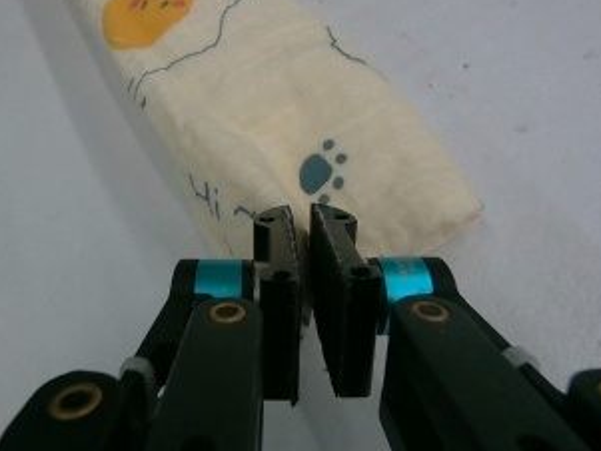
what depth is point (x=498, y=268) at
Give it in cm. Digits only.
12.2
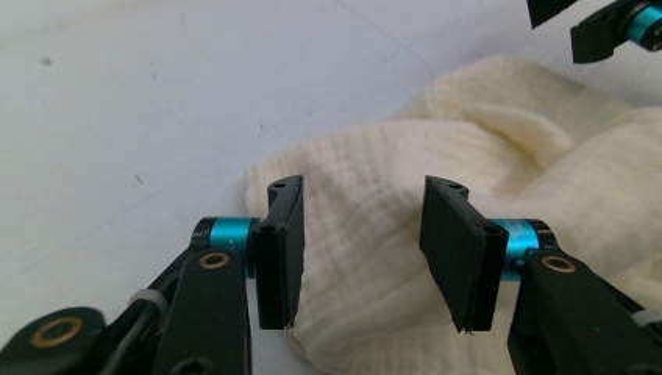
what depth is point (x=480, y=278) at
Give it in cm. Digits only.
7.3
